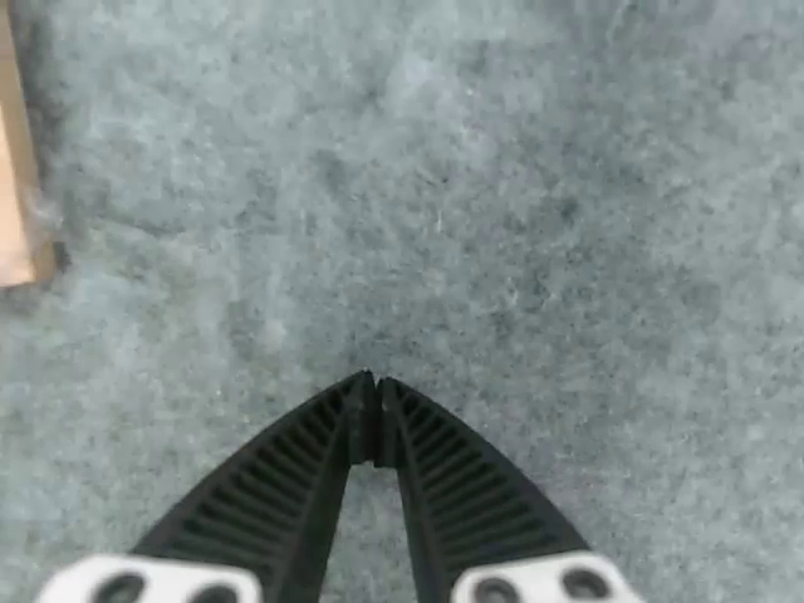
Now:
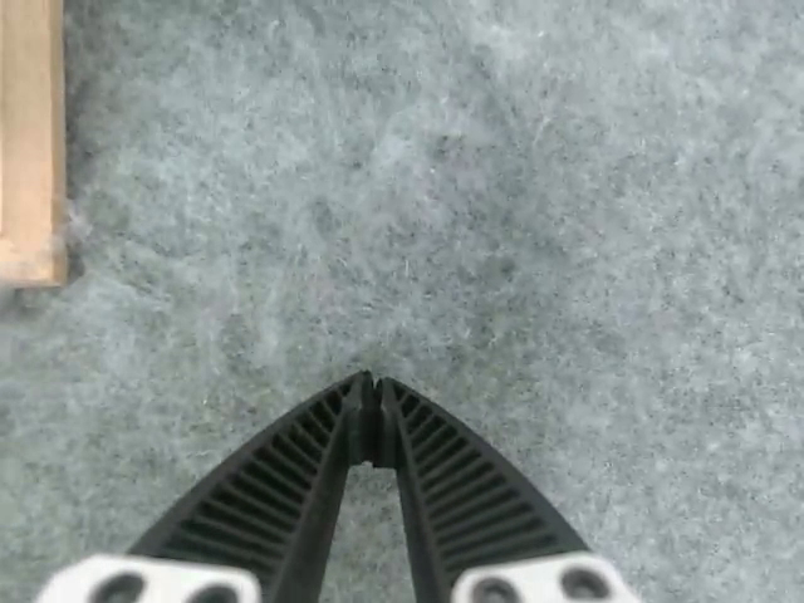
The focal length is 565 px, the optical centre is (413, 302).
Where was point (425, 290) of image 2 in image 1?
[463, 247]
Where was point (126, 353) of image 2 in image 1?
[131, 346]
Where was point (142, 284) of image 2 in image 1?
[135, 271]
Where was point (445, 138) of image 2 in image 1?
[485, 45]
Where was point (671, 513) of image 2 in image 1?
[762, 485]
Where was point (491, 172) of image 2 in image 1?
[550, 83]
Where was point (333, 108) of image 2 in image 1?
[335, 17]
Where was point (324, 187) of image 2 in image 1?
[332, 130]
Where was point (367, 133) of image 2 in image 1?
[383, 50]
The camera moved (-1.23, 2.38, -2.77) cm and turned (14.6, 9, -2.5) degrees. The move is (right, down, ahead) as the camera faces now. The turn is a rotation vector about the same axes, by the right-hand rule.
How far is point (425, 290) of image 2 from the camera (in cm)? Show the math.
Same point in image 1: (463, 247)
Lens distortion: small
Corrected for the turn = (463, 247) rotated by (-14.6, -9, 2.5) degrees = (373, 392)
Parallax in y = 392 - 290 = 102 px
Pixels from centre = 392 - 302 = 90 px
Depth = (focal length * move down - pixels from centre * move ahead) / parallax = (565 * 2.38 - 90 * (-2.77)) / 102 = (1344.7 - (-249.3)) / 102 = 1594 / 102 = 15.6 cm
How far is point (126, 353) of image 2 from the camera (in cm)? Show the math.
Same point in image 1: (131, 346)
Lens distortion: small
Corrected for the turn = (131, 346) rotated by (-14.6, -9, 2.5) degrees = (-16, 493)
Parallax in x = -16 - 126 = -142 px
Pixels from centre = -16 - 413 = -429 px
Depth = (focal length * move right - pixels from centre * move ahead) / parallax = (565 * (-1.23) - (-429) * (-2.77)) / (-142) = (-694.95 - 1188.33) / (-142) = -1883.28 / (-142) = 13.3 cm
